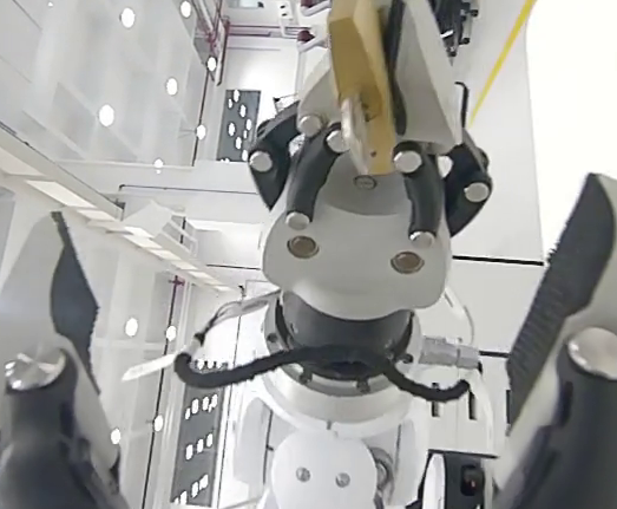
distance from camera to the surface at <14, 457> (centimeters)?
Looks like 7.5 cm.
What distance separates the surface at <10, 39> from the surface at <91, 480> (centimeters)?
424.0 cm
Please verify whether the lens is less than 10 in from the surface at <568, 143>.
Nope.
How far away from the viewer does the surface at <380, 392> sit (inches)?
The camera is 11.1 in from the surface at <380, 392>.
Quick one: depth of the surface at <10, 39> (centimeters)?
The surface at <10, 39> sits about 353.9 cm away.
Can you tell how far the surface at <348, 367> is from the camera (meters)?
Close to 0.262 m.
